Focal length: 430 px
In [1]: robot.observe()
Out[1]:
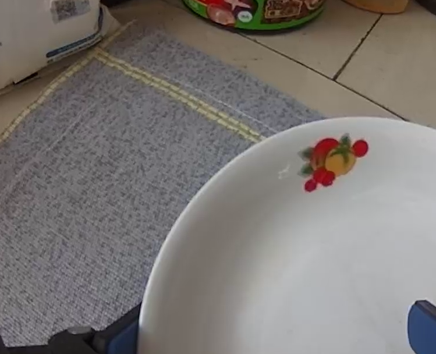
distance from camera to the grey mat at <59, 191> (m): 0.188
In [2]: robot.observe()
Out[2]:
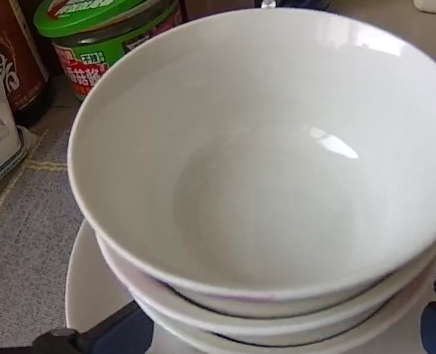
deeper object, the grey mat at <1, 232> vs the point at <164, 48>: grey mat at <1, 232>
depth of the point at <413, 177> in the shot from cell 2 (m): 0.125
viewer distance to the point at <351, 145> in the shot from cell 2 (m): 0.146
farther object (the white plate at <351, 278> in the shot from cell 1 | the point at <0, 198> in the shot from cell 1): point at <0, 198> in the shot from cell 1
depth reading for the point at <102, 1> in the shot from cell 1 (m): 0.251
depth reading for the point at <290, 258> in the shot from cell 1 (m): 0.158
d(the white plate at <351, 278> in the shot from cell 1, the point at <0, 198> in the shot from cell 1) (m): 0.159
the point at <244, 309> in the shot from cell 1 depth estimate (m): 0.149
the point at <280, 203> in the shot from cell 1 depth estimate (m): 0.159
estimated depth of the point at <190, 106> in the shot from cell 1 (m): 0.214
